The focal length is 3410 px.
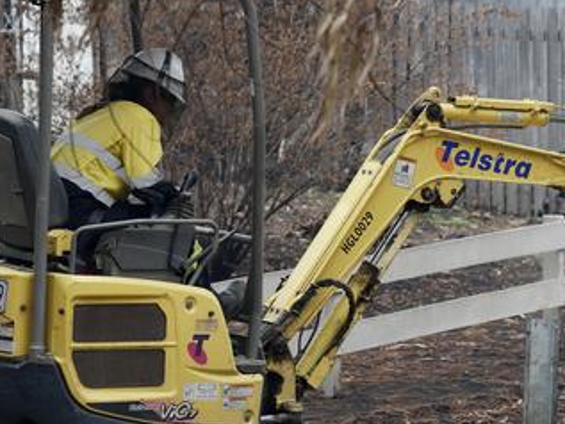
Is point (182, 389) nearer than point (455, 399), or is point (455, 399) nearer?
point (182, 389)

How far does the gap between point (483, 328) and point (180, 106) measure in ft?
40.8

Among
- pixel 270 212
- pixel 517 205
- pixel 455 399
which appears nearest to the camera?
pixel 455 399

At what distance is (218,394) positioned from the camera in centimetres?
1508

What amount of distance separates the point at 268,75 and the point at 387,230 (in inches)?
298

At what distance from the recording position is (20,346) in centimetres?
1450

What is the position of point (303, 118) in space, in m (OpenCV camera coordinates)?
(0.16, -0.71, 25.98)

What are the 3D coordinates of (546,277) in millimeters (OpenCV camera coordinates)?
(1877, 463, 24220)

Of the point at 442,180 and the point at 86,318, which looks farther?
the point at 442,180

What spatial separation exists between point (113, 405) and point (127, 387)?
144mm

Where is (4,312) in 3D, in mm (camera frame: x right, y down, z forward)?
(-1177, 427, 14475)

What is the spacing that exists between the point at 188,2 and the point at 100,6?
1320cm

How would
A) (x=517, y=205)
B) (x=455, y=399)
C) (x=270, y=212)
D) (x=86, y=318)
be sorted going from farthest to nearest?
(x=517, y=205) → (x=270, y=212) → (x=455, y=399) → (x=86, y=318)

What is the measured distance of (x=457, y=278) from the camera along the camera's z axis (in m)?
30.8

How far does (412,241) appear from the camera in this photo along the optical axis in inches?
1293

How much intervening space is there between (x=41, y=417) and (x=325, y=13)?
14.8ft

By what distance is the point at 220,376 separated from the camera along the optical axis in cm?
1511

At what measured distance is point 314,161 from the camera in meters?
27.0

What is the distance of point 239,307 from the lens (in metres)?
15.6

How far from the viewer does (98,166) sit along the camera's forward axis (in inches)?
591

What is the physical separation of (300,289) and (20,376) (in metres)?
3.01

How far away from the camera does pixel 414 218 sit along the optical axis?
1828 cm

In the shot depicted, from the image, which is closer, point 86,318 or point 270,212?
point 86,318
